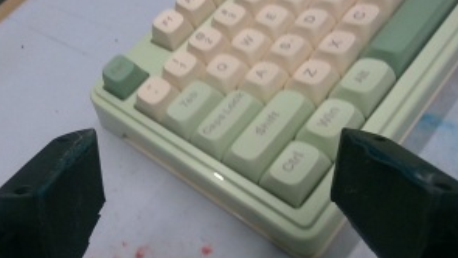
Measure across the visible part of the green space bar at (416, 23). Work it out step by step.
Physical size ≈ 1.7 cm
Opposite edges: (399, 9), (430, 34)
Apparent size = √((430 − 399)² + (34 − 9)²) = 40 px
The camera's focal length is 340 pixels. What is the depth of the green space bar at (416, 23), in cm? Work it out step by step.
Distance = focal length × physical size ÷ apparent size = 340 × 1.7 ÷ 40 = 14.4 cm
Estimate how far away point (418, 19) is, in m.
0.139
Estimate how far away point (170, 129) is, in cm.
15.6
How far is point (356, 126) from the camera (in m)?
0.129
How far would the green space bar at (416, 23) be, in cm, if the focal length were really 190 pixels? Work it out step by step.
Distance = focal length × physical size ÷ apparent size = 190 × 1.7 ÷ 40 = 8.1 cm
